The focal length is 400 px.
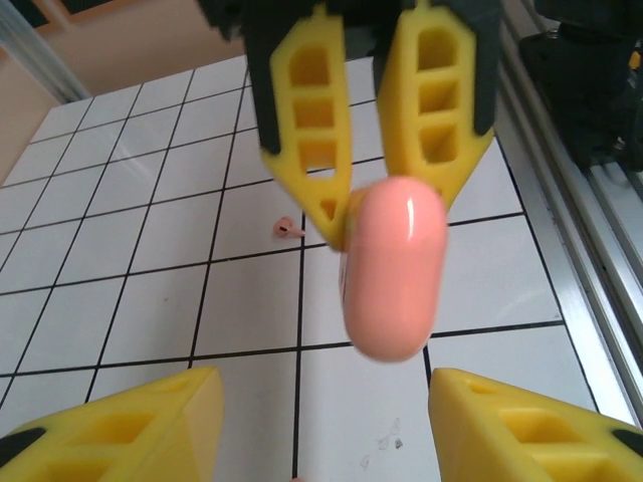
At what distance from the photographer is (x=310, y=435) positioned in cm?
28.6

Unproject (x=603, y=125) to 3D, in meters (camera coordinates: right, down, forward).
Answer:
(0.256, -0.107, 0.355)

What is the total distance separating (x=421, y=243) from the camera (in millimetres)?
82

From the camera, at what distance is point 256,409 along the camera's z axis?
1.009 ft

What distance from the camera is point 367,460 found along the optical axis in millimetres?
267

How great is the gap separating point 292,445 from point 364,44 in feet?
0.860

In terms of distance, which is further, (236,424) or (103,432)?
(236,424)

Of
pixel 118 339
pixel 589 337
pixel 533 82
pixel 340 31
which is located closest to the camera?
pixel 340 31

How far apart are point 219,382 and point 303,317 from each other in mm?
253

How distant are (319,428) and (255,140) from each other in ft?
1.139

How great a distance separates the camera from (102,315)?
406 millimetres

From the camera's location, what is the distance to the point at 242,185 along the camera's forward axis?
45.7cm

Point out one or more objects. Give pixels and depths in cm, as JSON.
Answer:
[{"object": "pinkish-red earbud", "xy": [289, 228], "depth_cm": 39.3}]

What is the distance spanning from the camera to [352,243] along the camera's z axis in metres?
0.089

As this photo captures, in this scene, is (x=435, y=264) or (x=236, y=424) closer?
(x=435, y=264)

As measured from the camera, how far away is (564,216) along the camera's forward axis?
330mm

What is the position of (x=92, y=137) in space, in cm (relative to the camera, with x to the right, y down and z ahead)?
(-35.6, -16.7, 61.9)

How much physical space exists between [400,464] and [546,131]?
326 millimetres
